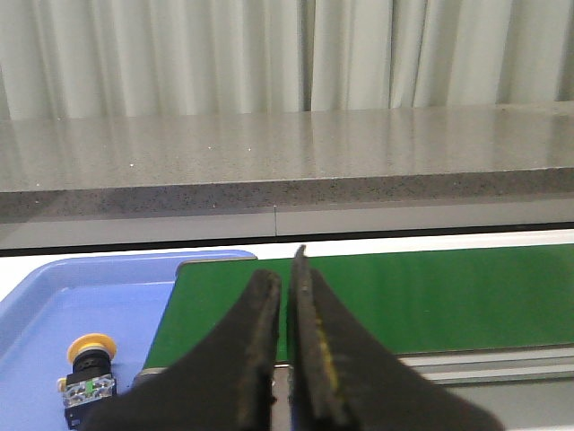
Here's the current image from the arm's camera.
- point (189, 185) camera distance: 595 millimetres
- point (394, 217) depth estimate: 634 millimetres
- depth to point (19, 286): 473 millimetres
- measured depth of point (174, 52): 1087 millimetres
